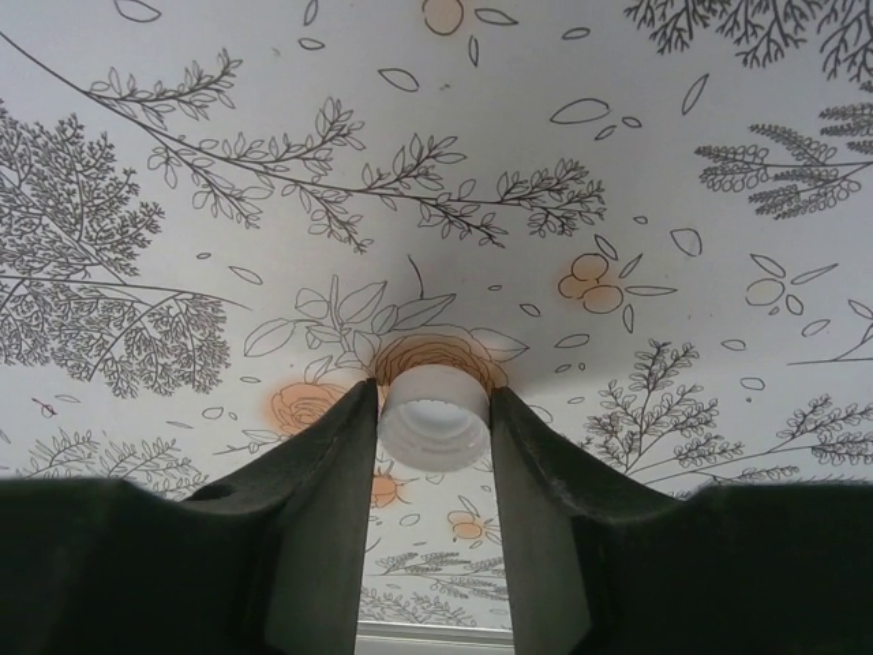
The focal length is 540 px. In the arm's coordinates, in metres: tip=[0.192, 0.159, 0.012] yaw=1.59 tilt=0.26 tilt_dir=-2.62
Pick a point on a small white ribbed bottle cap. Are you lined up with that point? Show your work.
Small white ribbed bottle cap: at (434, 412)
Spot straight below the gripper: (432, 394)
Offset right in the picture ≈ 0.001 m
Offset up in the picture ≈ -0.001 m
Picture right, in the arm's axes = (cos(yaw), sin(yaw)) = (cos(1.59), sin(1.59)) = (-0.019, 1.000)
Picture up, in the arm's axes = (-sin(yaw), cos(yaw)) = (-1.000, -0.019)
Move = offset right × picture right + offset up × picture up = 0.001 × (-0.019, 1.000) + (-0.001) × (-1.000, -0.019) = (0.001, 0.001) m
New position = tip + move = (0.192, 0.159) + (0.001, 0.001) = (0.193, 0.160) m
Distance to move = √(0.001² + 0.001²) = 0.001 m
Lined up (within 0.02 m)? 0.001 < 0.02, so yes
